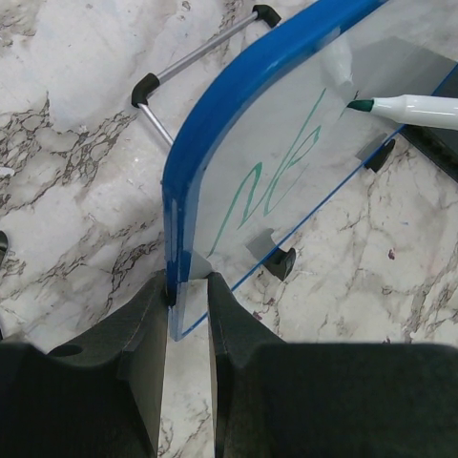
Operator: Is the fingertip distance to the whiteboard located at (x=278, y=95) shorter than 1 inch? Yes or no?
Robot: no
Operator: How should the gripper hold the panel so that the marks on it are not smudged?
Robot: It should grip the panel by its edge and avoid touching the written surface.
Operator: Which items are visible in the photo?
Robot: A blue-edged writing board, a marker with a green tip, a thin metal rod frame with black fittings, and dark gripper fingers are visible on a marble-patterned surface.
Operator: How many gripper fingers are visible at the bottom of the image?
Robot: Two gripper fingers are visible.
